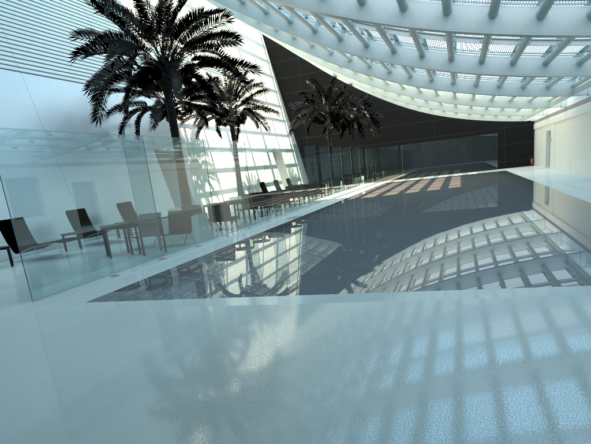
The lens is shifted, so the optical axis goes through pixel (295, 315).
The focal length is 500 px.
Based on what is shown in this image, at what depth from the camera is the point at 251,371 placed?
4.14m

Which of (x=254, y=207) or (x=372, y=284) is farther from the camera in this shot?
(x=254, y=207)

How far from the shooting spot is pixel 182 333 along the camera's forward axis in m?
5.40

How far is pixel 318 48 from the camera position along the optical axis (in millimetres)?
23250

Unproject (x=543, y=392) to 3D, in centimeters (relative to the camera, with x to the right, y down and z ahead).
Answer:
(159, 49, 323)

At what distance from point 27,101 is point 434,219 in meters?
13.8

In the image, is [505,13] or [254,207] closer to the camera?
[505,13]

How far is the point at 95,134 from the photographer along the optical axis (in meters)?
9.52

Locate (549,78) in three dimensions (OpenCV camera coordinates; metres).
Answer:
(10.55, -9.86, 20.94)

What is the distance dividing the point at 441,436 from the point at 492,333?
182 cm

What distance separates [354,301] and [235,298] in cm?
180

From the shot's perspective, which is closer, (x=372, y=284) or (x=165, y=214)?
(x=372, y=284)

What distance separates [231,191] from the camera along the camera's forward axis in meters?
15.1

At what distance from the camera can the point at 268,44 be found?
41716 mm

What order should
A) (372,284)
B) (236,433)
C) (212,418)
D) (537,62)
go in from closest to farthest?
(236,433) → (212,418) → (372,284) → (537,62)

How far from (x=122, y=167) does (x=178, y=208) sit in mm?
2133

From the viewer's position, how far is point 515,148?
3860 centimetres

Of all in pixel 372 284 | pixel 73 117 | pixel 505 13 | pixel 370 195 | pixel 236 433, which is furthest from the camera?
pixel 370 195

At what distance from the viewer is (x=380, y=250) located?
30.9 feet

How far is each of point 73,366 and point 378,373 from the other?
290 centimetres

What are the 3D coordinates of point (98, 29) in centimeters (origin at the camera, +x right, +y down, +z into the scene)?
(-828, -1199, 2113)

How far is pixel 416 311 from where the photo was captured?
206 inches

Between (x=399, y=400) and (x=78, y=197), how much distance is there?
25.7ft
